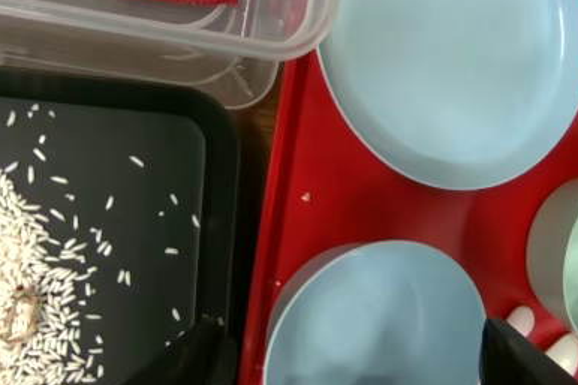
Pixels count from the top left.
What is the fingertip distance to the black tray seen at (157, 123) (centimeters)? Round it.

17

